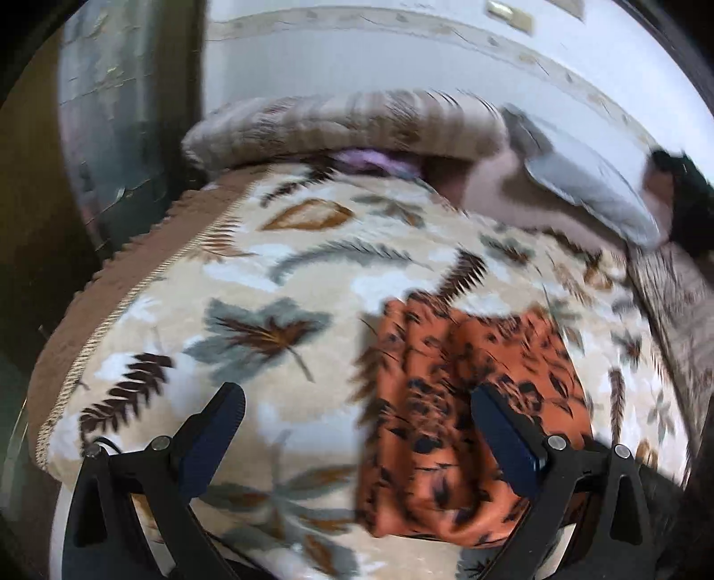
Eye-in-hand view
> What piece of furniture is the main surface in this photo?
Bed
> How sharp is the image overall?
It is somewhat soft and blurry rather than crisp.
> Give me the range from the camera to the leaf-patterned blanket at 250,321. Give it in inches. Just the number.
11.7
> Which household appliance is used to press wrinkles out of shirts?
An iron
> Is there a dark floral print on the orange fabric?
Yes, it has dark flowers
